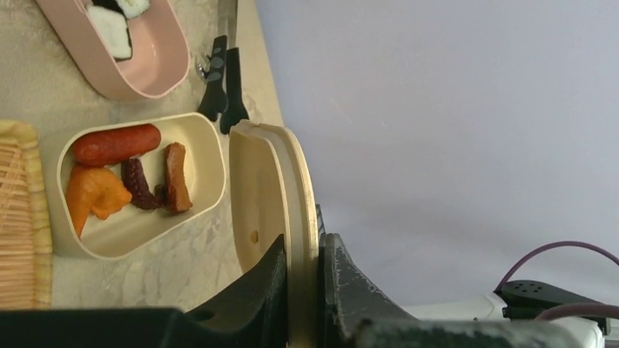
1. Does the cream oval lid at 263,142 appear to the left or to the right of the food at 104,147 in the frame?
right
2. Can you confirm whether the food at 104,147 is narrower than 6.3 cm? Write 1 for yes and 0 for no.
1
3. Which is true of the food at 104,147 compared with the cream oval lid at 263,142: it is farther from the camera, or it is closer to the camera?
farther
